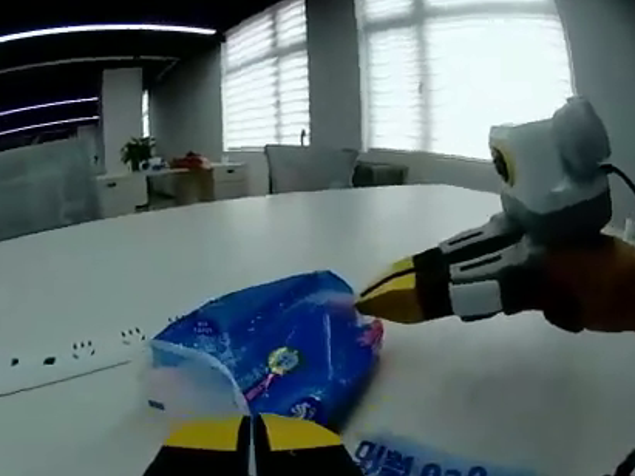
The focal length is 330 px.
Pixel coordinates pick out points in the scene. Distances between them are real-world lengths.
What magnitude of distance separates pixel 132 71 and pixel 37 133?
2047 mm

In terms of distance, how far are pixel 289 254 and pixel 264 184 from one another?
3428 millimetres

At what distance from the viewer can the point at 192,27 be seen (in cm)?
345.4

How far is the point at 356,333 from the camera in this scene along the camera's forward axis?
0.611ft

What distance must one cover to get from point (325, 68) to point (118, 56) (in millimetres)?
3635

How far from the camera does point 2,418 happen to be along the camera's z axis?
0.11 m

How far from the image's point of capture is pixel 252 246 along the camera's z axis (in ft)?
1.54

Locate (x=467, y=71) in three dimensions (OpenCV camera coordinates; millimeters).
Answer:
(1114, -1178, 1945)

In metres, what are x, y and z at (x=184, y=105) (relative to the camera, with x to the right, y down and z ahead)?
(-2.213, -2.355, 5.040)

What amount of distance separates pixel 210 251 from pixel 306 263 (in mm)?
142

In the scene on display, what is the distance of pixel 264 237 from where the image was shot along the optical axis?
52.3cm

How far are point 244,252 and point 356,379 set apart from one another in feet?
1.04

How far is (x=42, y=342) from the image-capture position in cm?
19.2

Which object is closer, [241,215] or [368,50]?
[241,215]

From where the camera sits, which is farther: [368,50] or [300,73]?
[300,73]

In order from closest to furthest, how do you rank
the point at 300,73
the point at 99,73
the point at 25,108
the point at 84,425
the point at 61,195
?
the point at 84,425
the point at 61,195
the point at 300,73
the point at 25,108
the point at 99,73

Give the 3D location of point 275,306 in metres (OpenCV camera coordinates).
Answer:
(-0.022, 0.036, 0.169)

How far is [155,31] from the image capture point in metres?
3.87

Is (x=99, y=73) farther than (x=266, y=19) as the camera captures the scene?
Yes

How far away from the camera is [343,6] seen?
2473 millimetres

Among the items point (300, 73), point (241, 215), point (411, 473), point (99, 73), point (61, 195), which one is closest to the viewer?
point (411, 473)

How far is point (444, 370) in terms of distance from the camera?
20.9 centimetres

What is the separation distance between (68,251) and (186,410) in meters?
0.46
